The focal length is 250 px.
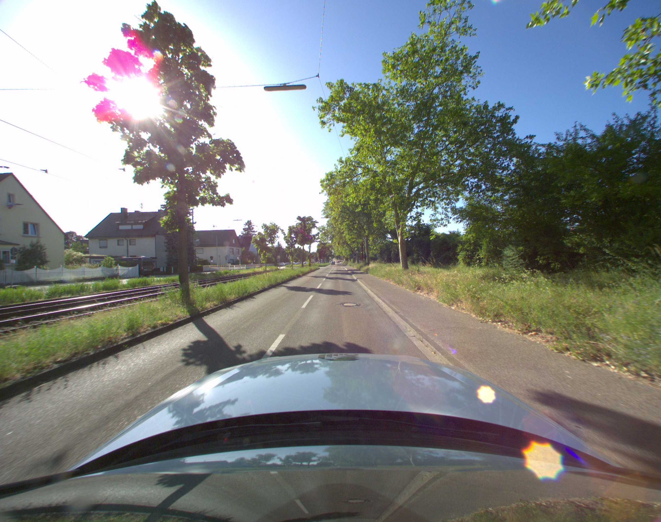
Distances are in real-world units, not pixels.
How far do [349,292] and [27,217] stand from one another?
34.0 meters

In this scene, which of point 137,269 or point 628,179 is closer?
point 628,179

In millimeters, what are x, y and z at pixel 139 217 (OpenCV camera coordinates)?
(-34818, -7451, 44125)

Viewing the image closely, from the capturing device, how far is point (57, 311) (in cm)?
799

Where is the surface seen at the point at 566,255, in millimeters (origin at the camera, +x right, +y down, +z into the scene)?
(10789, -188, 11533)

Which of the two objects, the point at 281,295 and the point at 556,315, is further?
the point at 281,295

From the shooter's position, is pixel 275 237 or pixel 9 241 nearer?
pixel 275 237

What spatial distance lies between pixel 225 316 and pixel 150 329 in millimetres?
1913

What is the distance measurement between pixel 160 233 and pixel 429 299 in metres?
45.8

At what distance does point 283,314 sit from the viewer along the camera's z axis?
7.10 m

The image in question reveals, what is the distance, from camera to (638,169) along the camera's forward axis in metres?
8.27

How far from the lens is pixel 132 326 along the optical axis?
5.31 metres

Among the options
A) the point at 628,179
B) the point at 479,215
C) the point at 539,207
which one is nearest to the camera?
the point at 628,179

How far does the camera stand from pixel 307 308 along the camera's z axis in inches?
317

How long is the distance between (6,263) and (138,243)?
2461 centimetres

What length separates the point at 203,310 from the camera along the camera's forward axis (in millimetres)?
7337

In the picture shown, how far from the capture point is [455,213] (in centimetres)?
1511

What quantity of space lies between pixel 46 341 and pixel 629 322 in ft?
26.9

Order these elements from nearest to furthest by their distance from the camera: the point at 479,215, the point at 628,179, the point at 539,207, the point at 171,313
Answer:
the point at 171,313 → the point at 628,179 → the point at 539,207 → the point at 479,215

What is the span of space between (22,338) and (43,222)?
1323 inches

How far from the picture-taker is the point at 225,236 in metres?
70.9

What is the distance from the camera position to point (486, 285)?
317 inches

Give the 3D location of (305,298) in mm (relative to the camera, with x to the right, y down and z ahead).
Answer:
(-1214, 1569, 10224)
